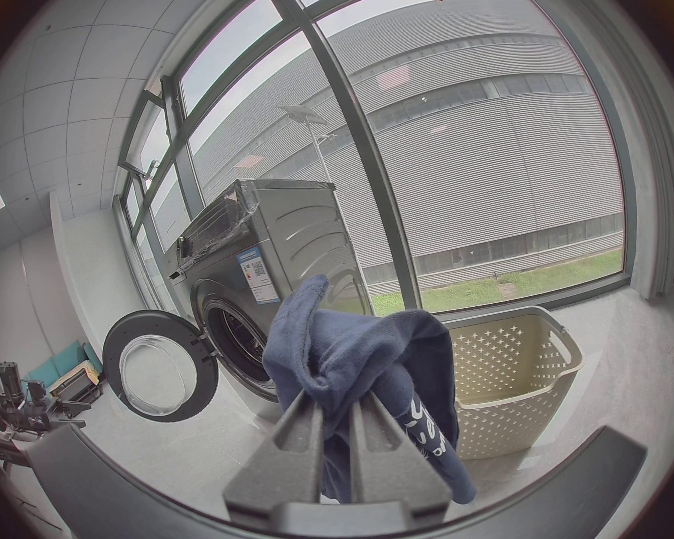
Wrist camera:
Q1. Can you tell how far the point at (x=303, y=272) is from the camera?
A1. 41.0 cm

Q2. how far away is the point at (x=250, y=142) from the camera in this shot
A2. 113.3 cm

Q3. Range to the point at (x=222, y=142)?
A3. 123.0 cm

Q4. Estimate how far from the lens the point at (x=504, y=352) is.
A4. 44.5 cm

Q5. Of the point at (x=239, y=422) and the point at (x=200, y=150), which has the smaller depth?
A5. the point at (x=239, y=422)

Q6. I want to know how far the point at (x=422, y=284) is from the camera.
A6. 99.4 cm

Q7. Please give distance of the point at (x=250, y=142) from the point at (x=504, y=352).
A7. 171.8 cm

